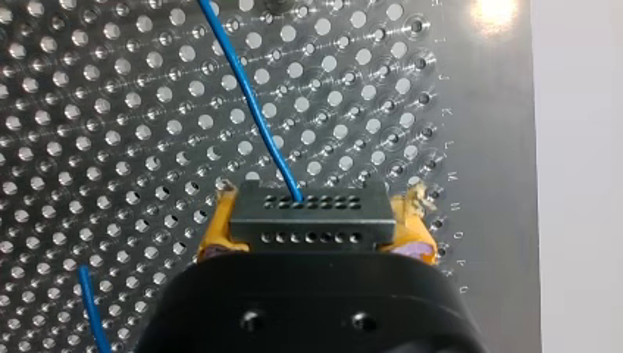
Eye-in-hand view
point (535, 228) distance from lens: 31.0 centimeters
point (594, 221) distance from lens: 32.2 centimeters
point (553, 280) distance from lens: 33.5 centimeters
point (28, 206) distance from lens: 29.7 centimeters
point (532, 178) distance from lens: 29.9 centimeters
point (335, 106) distance from lens: 29.0 centimeters
